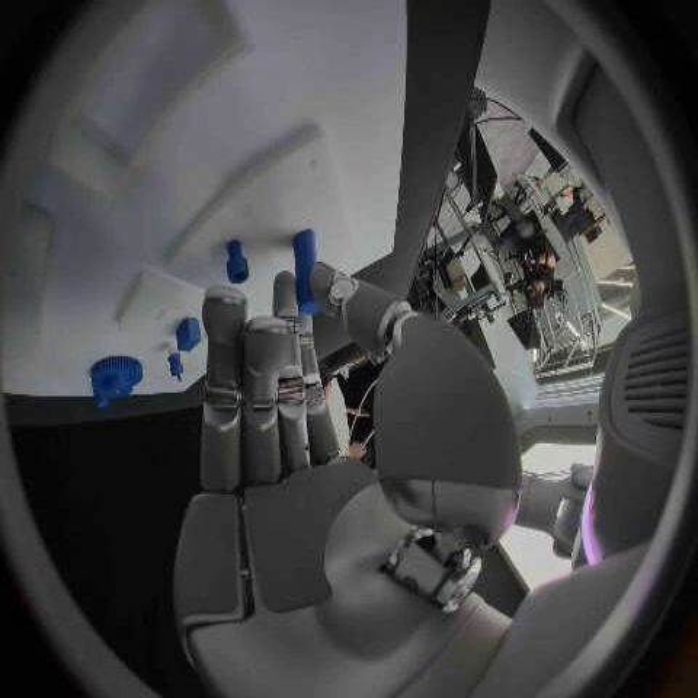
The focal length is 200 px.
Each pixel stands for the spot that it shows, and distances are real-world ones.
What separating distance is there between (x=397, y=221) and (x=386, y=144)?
93mm

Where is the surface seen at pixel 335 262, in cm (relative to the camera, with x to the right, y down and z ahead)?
(-0.9, -7.1, 19.6)

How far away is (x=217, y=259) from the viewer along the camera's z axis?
0.364 ft

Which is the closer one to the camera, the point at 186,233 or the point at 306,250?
the point at 186,233

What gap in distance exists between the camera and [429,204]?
0.177 meters

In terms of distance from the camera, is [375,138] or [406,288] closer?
[375,138]

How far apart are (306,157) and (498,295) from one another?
1.294m

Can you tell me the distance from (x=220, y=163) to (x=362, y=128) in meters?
0.077

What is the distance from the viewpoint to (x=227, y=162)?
0.067 meters

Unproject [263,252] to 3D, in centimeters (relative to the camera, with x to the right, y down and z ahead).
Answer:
(-5.9, -5.7, 13.2)

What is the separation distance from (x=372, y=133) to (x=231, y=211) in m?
0.090

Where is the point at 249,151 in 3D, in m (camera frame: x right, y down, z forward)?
(-0.045, -0.075, 0.069)

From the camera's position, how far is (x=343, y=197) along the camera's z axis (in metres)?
0.124

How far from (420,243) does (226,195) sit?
24.8 cm

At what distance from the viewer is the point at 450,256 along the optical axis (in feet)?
3.857

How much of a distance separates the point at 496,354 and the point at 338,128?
349.7 centimetres

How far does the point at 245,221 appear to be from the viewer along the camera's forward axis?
0.100 metres

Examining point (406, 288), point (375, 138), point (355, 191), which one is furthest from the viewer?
point (406, 288)

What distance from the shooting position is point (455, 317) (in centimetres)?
121.5

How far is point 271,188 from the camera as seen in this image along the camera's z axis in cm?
9.1

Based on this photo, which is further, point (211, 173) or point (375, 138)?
point (375, 138)

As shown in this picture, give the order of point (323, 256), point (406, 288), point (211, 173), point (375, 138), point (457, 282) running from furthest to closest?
point (457, 282), point (406, 288), point (323, 256), point (375, 138), point (211, 173)

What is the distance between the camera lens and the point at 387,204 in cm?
15.2
